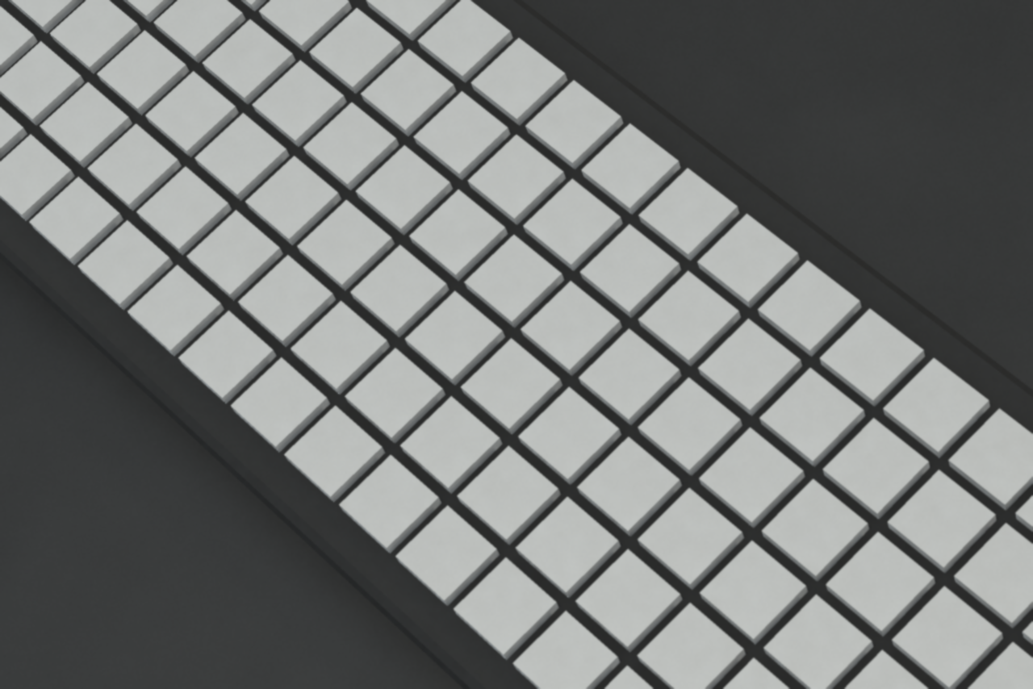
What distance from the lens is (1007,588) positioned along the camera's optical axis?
0.643 metres

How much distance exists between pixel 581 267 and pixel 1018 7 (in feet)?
0.402

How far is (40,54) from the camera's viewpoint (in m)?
0.762

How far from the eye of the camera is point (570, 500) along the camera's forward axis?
0.674 m

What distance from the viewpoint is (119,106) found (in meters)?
0.753

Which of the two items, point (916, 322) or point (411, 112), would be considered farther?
point (411, 112)

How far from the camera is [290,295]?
714mm

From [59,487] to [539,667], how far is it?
134mm

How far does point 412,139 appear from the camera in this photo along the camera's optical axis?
73.0cm

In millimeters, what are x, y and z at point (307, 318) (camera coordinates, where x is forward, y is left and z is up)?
(710, 48, 6)

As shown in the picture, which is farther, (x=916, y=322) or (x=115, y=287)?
(x=115, y=287)

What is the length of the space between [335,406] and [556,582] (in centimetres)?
7.0

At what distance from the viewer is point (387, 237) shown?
28.17 inches

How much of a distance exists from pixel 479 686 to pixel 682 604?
4.7cm

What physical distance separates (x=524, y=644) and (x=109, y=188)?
161mm

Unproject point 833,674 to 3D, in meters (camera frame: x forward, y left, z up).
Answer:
(0.642, -0.066, -0.068)

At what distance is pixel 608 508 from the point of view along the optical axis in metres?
0.671

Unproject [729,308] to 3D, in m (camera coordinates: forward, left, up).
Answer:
(0.688, -0.047, 0.008)

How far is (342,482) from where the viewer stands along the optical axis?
0.688 metres

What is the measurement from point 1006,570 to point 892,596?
0.024 m
